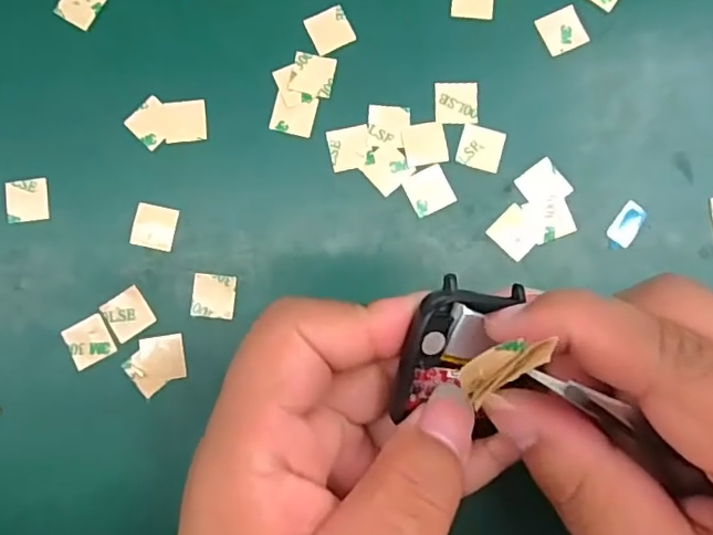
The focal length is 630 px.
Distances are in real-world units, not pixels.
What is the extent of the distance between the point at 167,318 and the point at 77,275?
0.036 metres

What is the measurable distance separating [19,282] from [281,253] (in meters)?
0.095

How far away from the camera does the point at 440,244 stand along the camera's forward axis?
0.751ft

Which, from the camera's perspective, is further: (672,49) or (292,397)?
(672,49)

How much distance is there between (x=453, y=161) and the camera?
0.230m

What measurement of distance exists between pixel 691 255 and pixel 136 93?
0.208 meters

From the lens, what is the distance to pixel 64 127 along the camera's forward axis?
22.3 centimetres

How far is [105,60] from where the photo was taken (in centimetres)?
22.4

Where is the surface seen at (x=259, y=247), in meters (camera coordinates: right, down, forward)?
(-0.035, -0.008, 0.225)

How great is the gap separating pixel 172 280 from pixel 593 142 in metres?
0.160

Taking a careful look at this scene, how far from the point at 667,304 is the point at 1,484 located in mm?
217

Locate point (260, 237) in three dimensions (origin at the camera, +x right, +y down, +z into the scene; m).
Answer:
(-0.035, -0.011, 0.225)

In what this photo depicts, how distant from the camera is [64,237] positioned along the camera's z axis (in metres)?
0.219

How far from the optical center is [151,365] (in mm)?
220

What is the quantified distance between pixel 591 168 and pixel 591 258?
3.2 centimetres

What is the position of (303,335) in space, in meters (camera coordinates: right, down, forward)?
(-0.014, 0.018, 0.167)

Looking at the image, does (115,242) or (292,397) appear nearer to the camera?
(292,397)

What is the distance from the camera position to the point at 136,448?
0.723 feet

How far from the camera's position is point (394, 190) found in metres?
0.228

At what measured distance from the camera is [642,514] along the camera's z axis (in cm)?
16.5
